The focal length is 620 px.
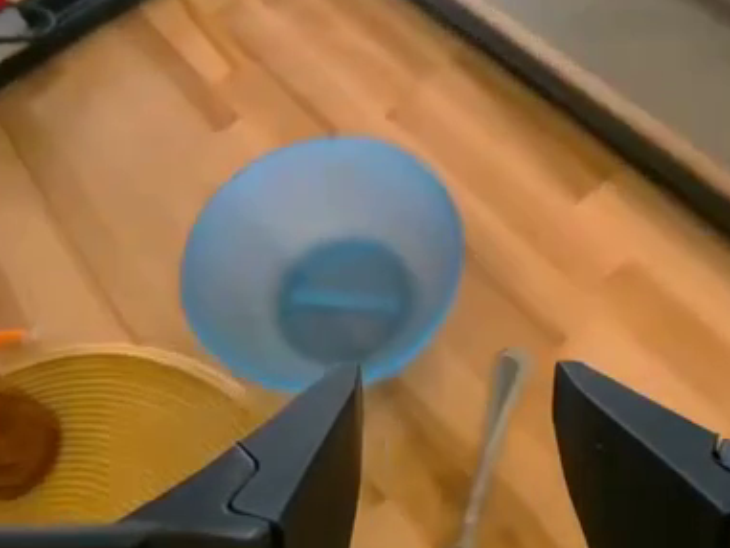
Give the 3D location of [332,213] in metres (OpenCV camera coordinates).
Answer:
(-0.022, -0.042, 0.444)

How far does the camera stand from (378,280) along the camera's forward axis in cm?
43.1

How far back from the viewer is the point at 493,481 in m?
0.353

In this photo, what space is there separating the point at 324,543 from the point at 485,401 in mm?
314

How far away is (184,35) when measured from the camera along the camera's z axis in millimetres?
587

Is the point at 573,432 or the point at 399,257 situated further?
the point at 399,257

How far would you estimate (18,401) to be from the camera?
0.387m

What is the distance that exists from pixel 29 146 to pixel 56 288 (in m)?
0.151

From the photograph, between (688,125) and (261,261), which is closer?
(261,261)

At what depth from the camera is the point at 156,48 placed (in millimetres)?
585

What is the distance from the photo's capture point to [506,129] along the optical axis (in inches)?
18.57

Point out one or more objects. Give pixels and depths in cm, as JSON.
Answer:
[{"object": "fork", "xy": [474, 506], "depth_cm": 34.8}]

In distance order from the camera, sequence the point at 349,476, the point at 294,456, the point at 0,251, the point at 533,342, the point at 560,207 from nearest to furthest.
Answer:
1. the point at 294,456
2. the point at 349,476
3. the point at 533,342
4. the point at 560,207
5. the point at 0,251

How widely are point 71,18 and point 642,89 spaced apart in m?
1.289

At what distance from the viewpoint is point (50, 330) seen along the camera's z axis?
0.464 metres

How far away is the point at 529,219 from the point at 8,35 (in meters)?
0.492

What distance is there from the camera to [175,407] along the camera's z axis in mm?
413

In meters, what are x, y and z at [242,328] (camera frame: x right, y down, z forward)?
(-0.077, 0.035, 0.405)
